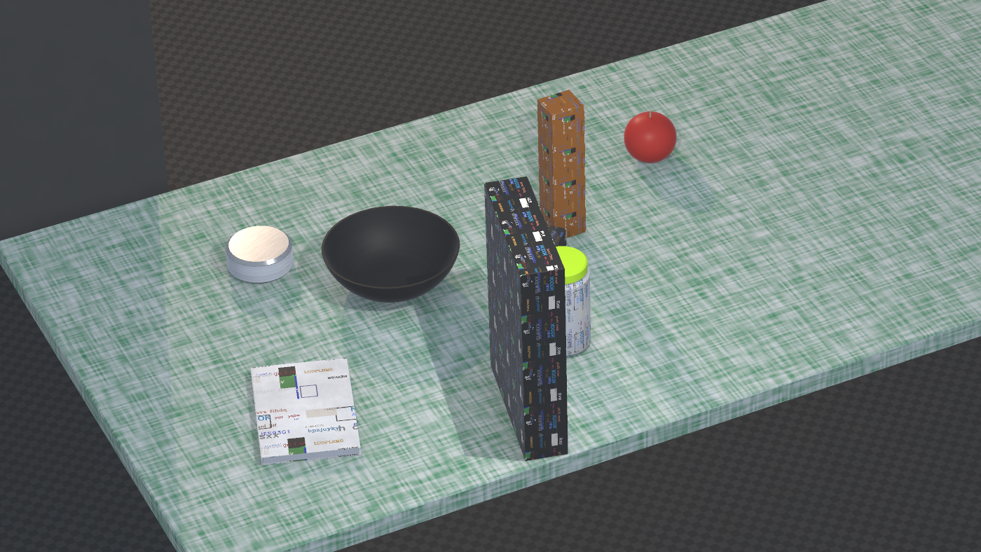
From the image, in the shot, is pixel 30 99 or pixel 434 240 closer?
pixel 434 240

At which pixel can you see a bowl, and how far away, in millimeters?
(390,252), 4470 millimeters

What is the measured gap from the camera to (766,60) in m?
4.815

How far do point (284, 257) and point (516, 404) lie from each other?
0.444 meters

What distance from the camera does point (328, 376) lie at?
4266mm

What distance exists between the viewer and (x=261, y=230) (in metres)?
4.471

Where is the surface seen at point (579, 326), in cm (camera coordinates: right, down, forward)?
(11.0, 6.2, 427.6)

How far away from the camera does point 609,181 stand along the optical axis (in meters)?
4.597

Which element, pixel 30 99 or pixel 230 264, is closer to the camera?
pixel 230 264

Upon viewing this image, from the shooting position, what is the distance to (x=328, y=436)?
4.175 meters

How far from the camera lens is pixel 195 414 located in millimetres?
4234

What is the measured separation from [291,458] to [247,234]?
1.374 ft

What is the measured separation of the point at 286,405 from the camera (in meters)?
4.224

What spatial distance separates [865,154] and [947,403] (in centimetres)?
83.0

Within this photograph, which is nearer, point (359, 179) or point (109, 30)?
point (359, 179)

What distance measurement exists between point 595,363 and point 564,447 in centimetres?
17.8

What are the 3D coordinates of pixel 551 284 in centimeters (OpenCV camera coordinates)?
(7.0, 0.9, 399.5)

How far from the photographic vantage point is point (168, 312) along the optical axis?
4.398 meters
